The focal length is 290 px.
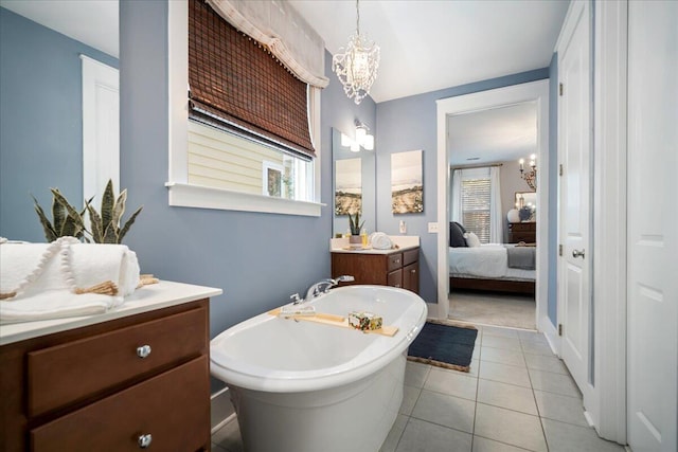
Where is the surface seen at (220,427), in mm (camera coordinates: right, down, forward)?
(-620, 1057, 1515)

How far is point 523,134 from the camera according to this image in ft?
16.9

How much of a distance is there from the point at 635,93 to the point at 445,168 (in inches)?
79.0

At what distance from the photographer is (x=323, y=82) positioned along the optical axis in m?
2.44

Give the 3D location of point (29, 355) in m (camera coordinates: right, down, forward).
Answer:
(-0.61, 0.26, 0.57)

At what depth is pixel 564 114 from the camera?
226 cm

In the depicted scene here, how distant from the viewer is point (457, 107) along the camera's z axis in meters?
3.27

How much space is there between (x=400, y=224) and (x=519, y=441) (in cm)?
238

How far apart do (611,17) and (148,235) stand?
241 centimetres

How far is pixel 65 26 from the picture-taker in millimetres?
1031

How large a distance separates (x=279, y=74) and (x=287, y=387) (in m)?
1.98

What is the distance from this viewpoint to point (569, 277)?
208 centimetres

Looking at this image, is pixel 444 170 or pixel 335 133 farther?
pixel 444 170

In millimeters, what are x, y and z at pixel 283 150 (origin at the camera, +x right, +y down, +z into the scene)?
(-420, -568, 2178)

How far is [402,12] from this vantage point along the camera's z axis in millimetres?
2121

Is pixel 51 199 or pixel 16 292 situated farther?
pixel 51 199

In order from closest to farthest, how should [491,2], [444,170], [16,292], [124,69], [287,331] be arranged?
[16,292] → [124,69] → [287,331] → [491,2] → [444,170]

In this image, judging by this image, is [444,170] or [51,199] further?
[444,170]

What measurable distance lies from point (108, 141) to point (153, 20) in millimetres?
603

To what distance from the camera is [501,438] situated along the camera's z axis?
1416mm

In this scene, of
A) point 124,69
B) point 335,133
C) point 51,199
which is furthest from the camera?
point 335,133

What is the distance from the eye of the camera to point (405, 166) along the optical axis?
139 inches

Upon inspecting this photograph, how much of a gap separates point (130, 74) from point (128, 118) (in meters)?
0.18
